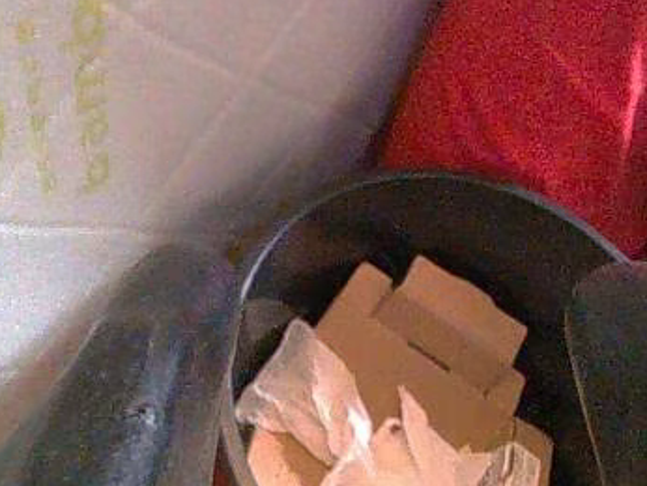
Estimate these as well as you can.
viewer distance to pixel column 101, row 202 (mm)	382
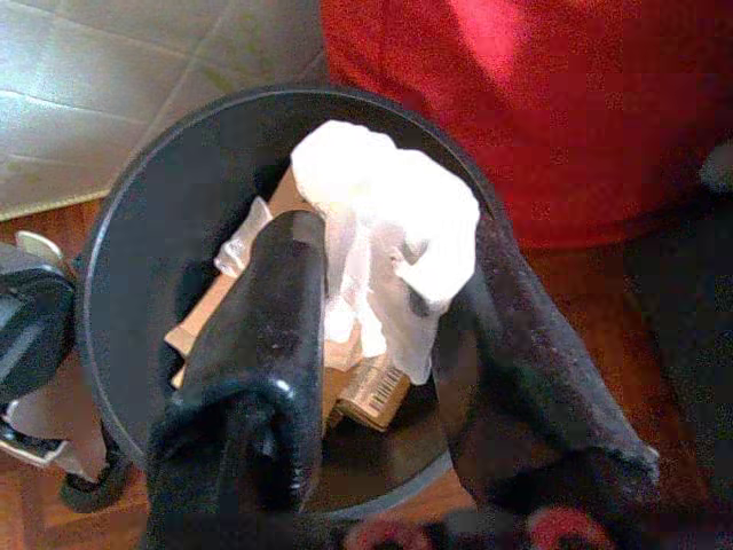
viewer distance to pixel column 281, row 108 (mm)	331
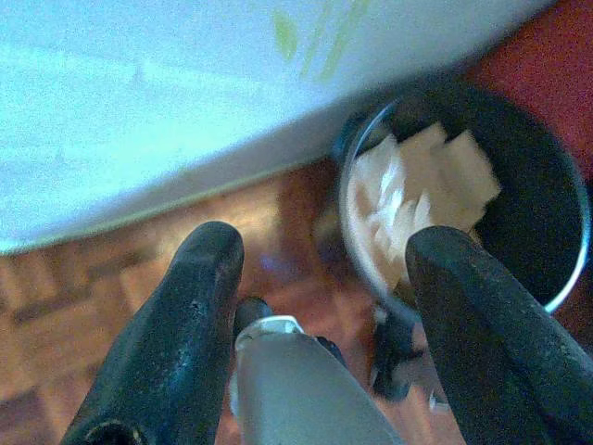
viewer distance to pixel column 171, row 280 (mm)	72
